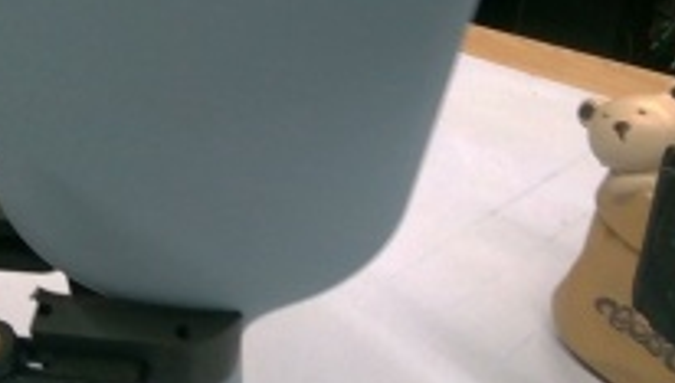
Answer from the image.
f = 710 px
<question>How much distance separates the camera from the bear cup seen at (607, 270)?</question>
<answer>~251 millimetres</answer>
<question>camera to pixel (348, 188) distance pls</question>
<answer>~114 millimetres</answer>
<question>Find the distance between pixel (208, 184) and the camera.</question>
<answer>~108 millimetres</answer>
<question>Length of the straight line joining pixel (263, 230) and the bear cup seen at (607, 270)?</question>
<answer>~167 millimetres</answer>
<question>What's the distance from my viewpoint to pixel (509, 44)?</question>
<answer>~580 millimetres</answer>
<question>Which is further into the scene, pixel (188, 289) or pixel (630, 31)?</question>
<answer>pixel (630, 31)</answer>
